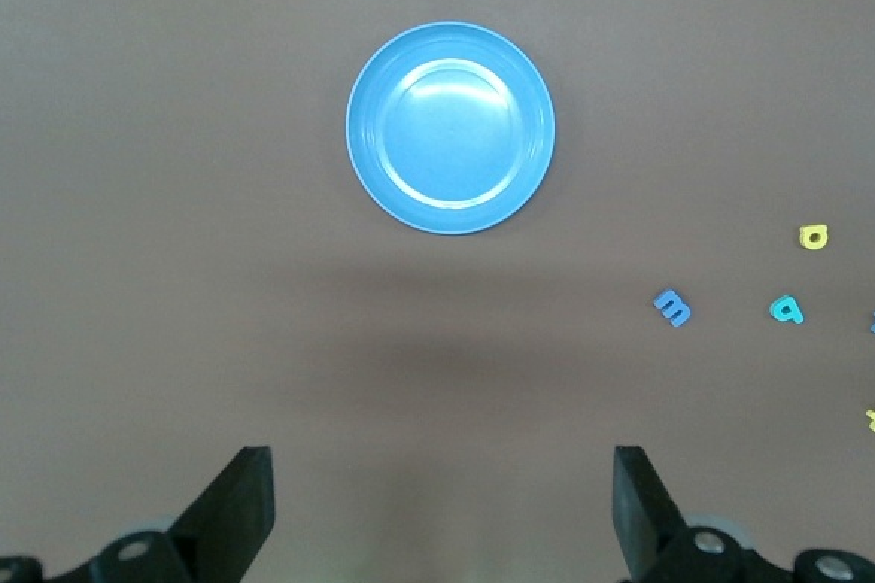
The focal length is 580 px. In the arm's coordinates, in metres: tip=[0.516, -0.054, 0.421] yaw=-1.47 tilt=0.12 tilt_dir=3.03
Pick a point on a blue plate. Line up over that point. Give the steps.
Blue plate: pixel (449, 125)
Where the gripper would land: (481, 218)
Error right in the picture ≈ -0.029 m
Error up in the picture ≈ 0.089 m
Picture right, in the arm's axes = (cos(yaw), sin(yaw)) = (cos(-1.47), sin(-1.47)) = (0.101, -0.995)
Picture up, in the arm's axes = (-sin(yaw), cos(yaw)) = (0.995, 0.101)
Move = error right * picture right + error up * picture up = -0.029 * (0.101, -0.995) + 0.089 * (0.995, 0.101) = (0.086, 0.038) m
Goal = tip + move = (0.516, -0.054) + (0.086, 0.038) = (0.602, -0.016) m
Length of the move = sqrt(0.086^2 + 0.038^2) = 0.094 m
Lined up before moving (within 0.02 m)? 0.094 >= 0.02, so no
